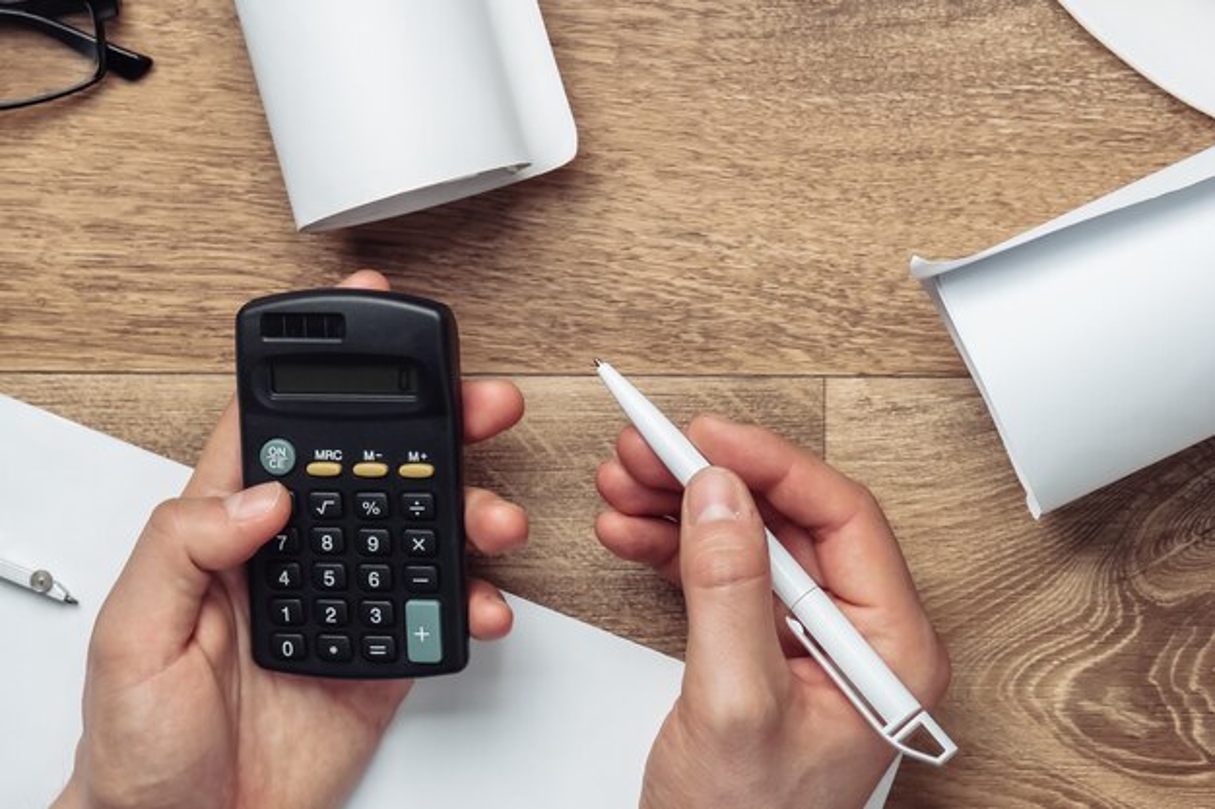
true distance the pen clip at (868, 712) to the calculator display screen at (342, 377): 17.0 cm.
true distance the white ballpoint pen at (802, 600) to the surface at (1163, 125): 18.1 cm.
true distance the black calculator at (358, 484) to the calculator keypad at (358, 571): 2.4 cm.
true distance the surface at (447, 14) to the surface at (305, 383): 11.0 cm.
